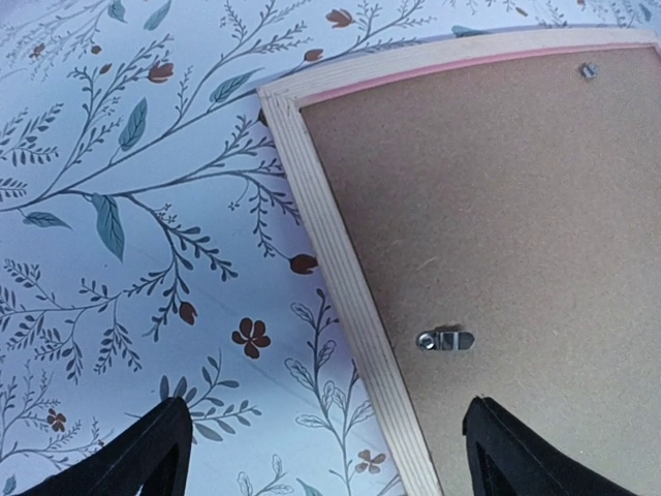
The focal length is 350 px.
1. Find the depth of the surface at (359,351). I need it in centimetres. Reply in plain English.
13.9 cm or so.
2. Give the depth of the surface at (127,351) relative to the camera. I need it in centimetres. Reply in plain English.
The camera is 14.4 cm from the surface at (127,351).
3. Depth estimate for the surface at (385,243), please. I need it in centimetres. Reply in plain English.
About 14.2 cm.
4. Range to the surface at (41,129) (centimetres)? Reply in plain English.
Roughly 16.1 cm.
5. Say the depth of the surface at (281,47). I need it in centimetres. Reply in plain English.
Somewhere near 17.0 cm.
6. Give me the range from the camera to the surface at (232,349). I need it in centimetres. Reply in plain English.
I'd say 14.6 cm.
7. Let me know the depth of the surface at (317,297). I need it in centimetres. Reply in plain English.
Around 15.0 cm.
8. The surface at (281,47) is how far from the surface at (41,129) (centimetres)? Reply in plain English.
My estimate is 15.6 cm.
